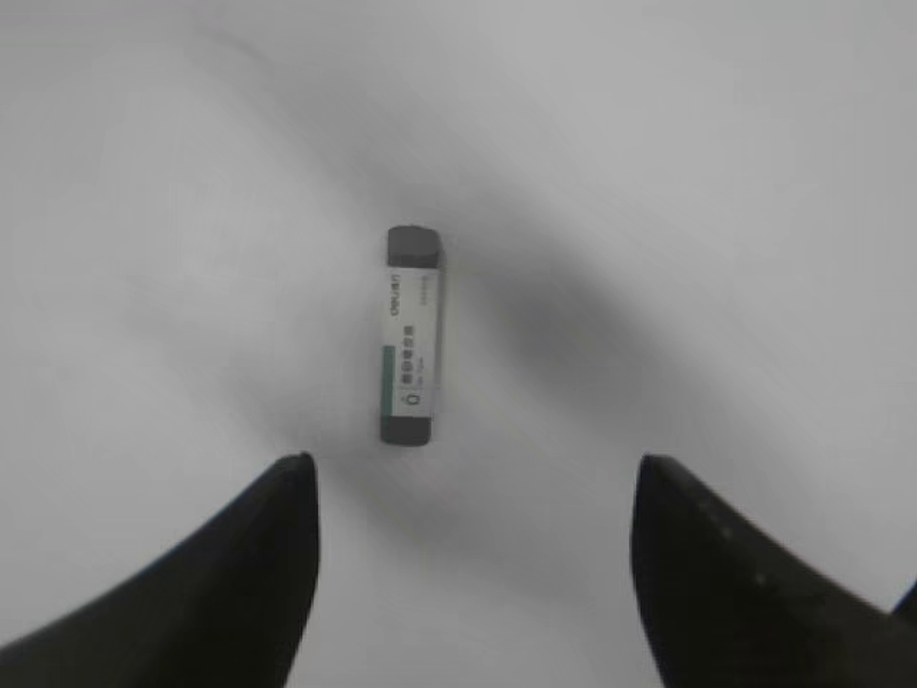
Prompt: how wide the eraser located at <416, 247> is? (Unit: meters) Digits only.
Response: 0.016

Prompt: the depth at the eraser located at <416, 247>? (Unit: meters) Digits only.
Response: 0.210

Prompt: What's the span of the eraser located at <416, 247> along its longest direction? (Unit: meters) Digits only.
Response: 0.065

